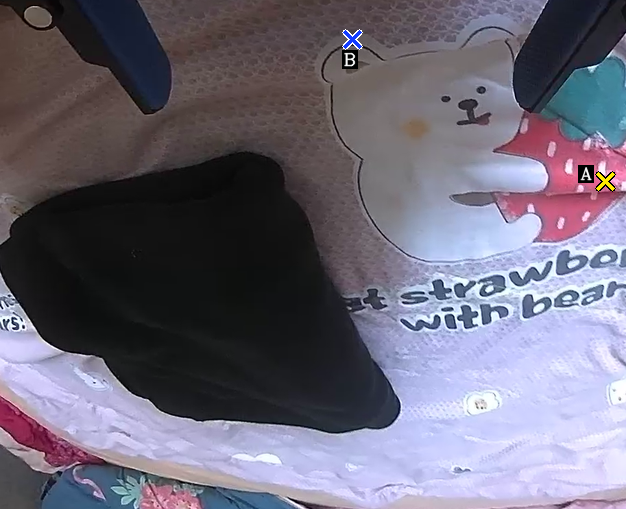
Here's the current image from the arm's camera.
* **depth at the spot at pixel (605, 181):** 167 mm
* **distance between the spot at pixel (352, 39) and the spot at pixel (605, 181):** 139 mm
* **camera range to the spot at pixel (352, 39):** 133 mm
